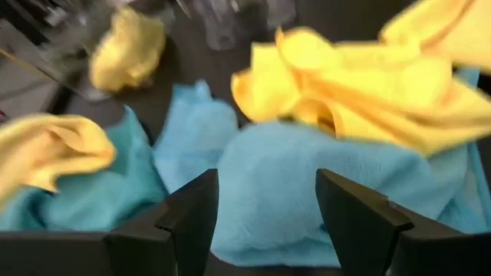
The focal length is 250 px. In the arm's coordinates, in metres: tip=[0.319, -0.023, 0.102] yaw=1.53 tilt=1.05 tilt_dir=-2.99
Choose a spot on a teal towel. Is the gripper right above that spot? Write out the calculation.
Teal towel: pixel (268, 184)
Going straight down, the gripper lands at: (290, 220)
Offset right in the image ≈ -0.009 m
Offset up in the image ≈ 0.019 m
Image right, in the arm's axes = (cos(yaw), sin(yaw)) = (cos(1.53), sin(1.53)) = (0.041, 0.999)
Image up, in the arm's axes = (-sin(yaw), cos(yaw)) = (-0.999, 0.041)
Move = offset right × image right + offset up × image up = -0.009 × (0.041, 0.999) + 0.019 × (-0.999, 0.041) = (-0.019, -0.008) m
Goal = tip + move = (0.319, -0.023) + (-0.019, -0.008) = (0.300, -0.031) m
Distance to move = √((-0.019)² + (-0.008)²) = 0.021 m
Lined up (within 0.02 m)? 0.021 ≥ 0.02, so no
